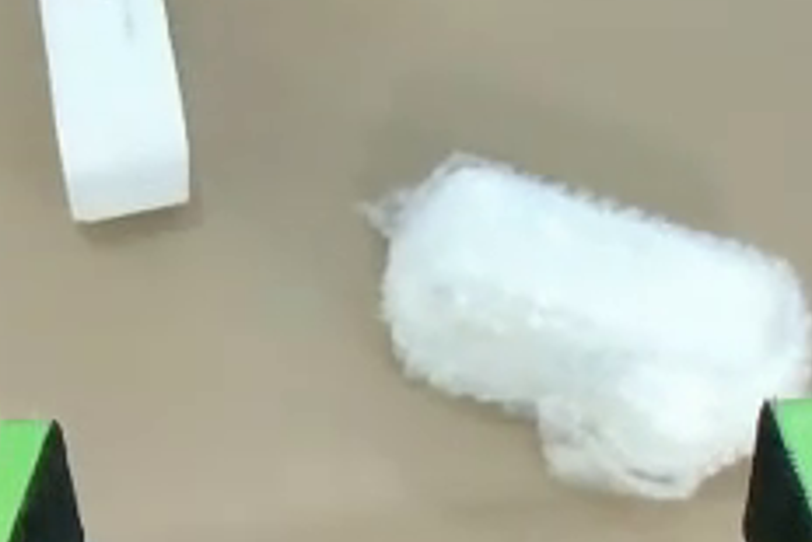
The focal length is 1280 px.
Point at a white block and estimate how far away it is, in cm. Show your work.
Position in the image: (117, 89)
Edges: (48, 53), (170, 36)
Apparent span = √((170 - 48)² + (53 - 36)²) = 123 px
Physical span ≈ 4.6 cm
Depth = focal length × physical span / apparent span = 1280 × 4.6 / 123 = 47.9 cm
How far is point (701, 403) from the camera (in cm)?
42.3
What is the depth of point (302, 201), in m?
0.528
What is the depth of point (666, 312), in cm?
43.1
